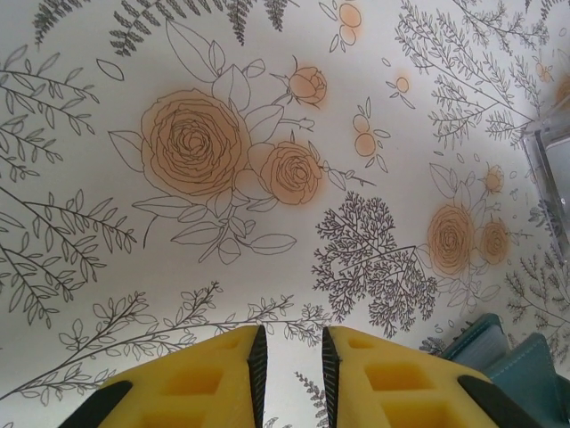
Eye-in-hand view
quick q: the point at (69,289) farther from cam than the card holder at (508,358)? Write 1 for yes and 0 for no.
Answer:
0
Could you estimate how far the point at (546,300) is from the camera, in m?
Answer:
Approx. 0.242 m
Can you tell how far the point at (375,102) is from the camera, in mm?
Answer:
Approx. 170 mm
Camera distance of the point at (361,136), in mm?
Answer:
Approx. 165 mm
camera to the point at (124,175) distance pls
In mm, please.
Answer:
Approx. 116 mm
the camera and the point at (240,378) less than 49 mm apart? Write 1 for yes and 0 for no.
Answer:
0
